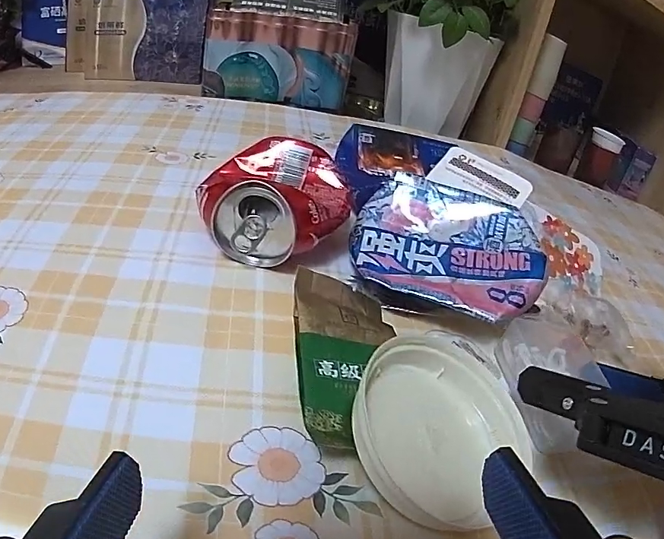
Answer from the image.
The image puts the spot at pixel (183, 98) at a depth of 55 cm.
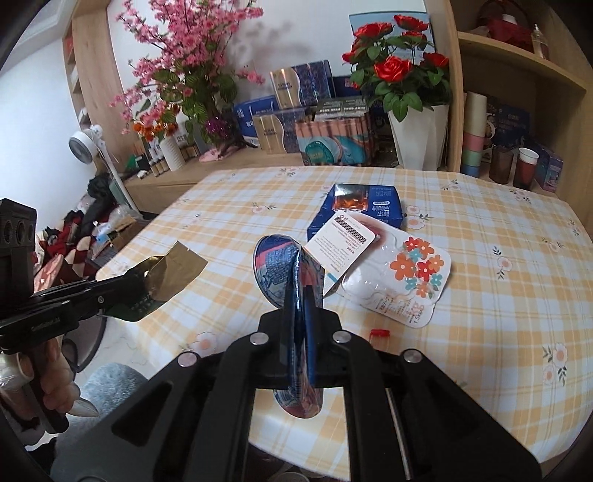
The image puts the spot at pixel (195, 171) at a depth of 99 cm.
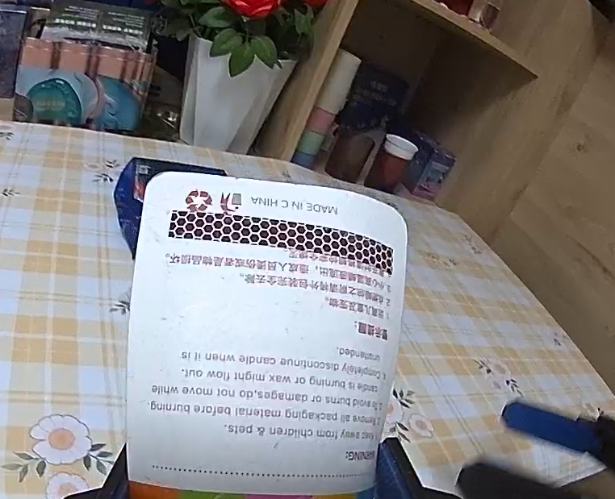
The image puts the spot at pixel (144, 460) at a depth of 9 cm.
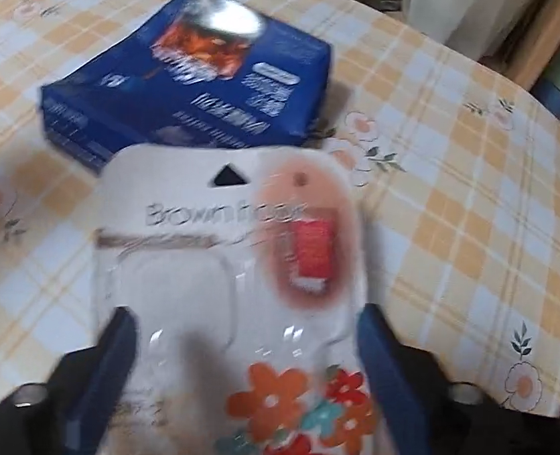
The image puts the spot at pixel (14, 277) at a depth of 17 cm.
